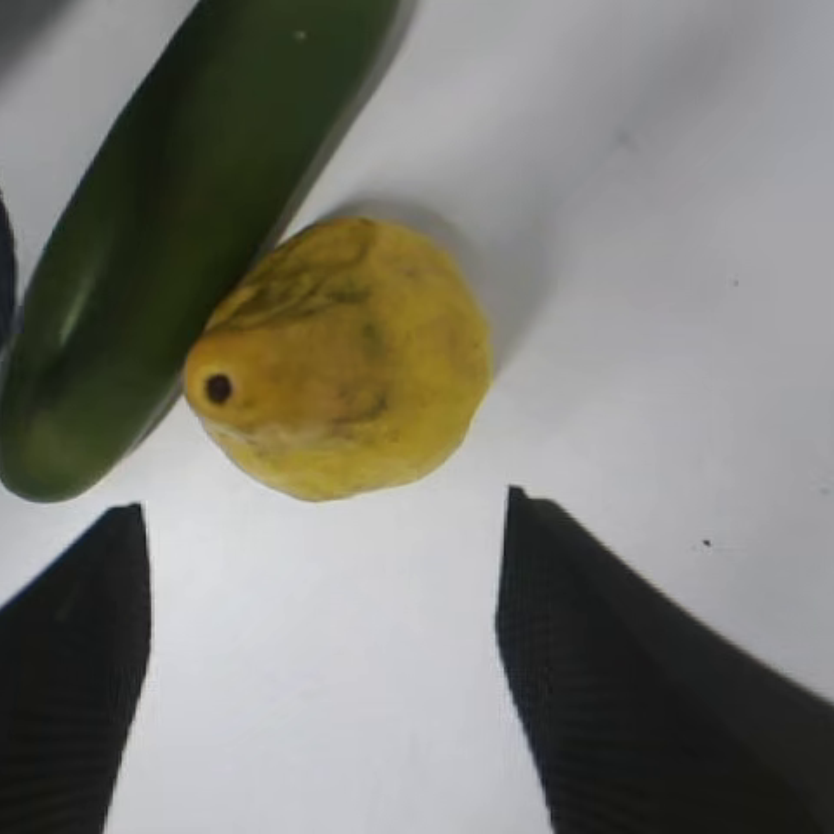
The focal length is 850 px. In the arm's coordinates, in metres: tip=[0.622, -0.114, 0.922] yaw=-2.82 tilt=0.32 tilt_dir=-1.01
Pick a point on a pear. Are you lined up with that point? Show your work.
Pear: at (350, 355)
Where the gripper would land: (343, 467)
Offset right in the picture ≈ 0.002 m
Offset up in the picture ≈ 0.026 m
Picture right, in the arm's axes = (cos(yaw), sin(yaw)) = (cos(-2.82), sin(-2.82)) = (-0.949, -0.316)
Picture up, in the arm's axes = (-sin(yaw), cos(yaw)) = (0.316, -0.949)
Move = offset right × picture right + offset up × picture up = 0.002 × (-0.949, -0.316) + 0.026 × (0.316, -0.949) = (0.006, -0.025) m
New position = tip + move = (0.622, -0.114) + (0.006, -0.025) = (0.628, -0.139) m
Length of the move = √(0.006² + (-0.025)²) = 0.026 m
Lined up (within 0.02 m)? 0.026 ≥ 0.02, so no
